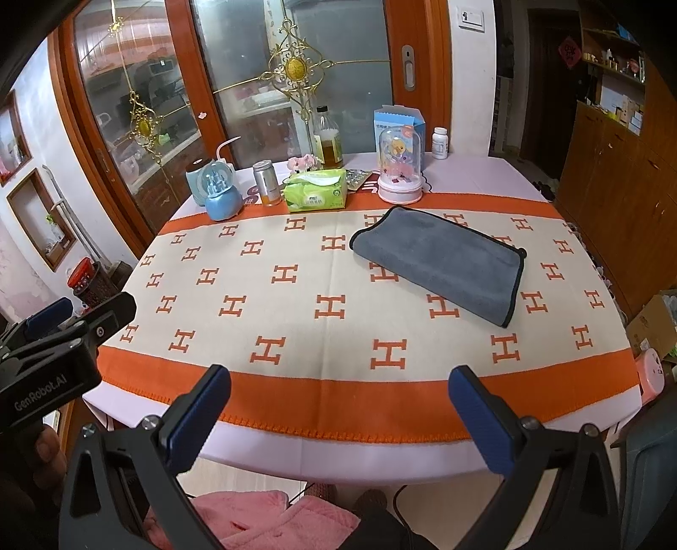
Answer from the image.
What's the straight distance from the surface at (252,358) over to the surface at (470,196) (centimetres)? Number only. 59.9
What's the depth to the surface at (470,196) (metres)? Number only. 0.557
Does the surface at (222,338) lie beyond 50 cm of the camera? nope
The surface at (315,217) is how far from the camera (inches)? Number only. 21.9
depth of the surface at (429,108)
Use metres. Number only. 0.652
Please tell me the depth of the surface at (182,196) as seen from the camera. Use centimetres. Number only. 100.7
